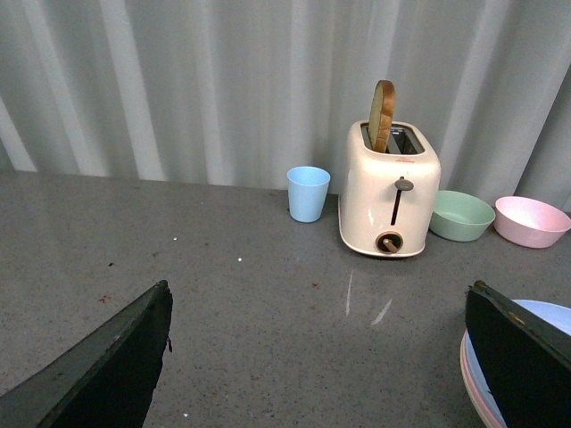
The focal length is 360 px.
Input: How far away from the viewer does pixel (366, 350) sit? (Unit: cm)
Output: around 42.2 centimeters
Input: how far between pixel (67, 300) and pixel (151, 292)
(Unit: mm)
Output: around 473 millimeters
